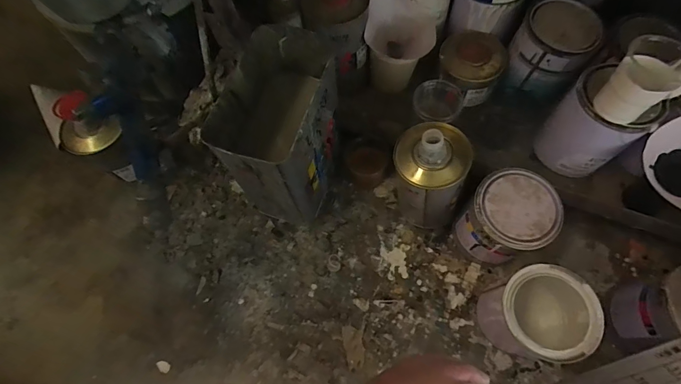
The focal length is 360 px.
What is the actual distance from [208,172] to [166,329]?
0.269 m

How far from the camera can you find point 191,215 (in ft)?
2.044

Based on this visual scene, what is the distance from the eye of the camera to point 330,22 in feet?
1.660

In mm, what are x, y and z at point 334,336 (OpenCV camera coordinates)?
(-9, 216, 539)

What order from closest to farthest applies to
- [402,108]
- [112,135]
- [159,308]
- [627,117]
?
[627,117] → [112,135] → [159,308] → [402,108]

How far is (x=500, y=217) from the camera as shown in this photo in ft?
1.487

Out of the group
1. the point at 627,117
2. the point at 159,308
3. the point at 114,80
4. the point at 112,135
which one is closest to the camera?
the point at 114,80

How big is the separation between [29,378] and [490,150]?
78.2 centimetres

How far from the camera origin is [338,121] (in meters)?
0.601

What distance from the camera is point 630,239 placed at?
56.4cm

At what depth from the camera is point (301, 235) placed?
1.981ft

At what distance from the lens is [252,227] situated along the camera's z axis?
612 millimetres

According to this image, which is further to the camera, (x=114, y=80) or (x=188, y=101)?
(x=188, y=101)

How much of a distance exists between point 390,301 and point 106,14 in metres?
0.493

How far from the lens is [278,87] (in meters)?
0.488

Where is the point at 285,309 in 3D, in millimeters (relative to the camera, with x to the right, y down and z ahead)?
(-87, 184, 562)

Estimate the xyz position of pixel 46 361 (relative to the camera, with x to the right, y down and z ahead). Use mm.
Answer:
(-443, 255, 542)

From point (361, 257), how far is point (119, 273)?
406mm

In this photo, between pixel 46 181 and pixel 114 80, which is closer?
pixel 114 80

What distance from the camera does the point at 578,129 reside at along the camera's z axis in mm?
491

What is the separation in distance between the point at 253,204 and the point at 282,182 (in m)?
0.225

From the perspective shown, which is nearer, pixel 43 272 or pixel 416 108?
pixel 416 108

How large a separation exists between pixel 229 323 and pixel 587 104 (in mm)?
584
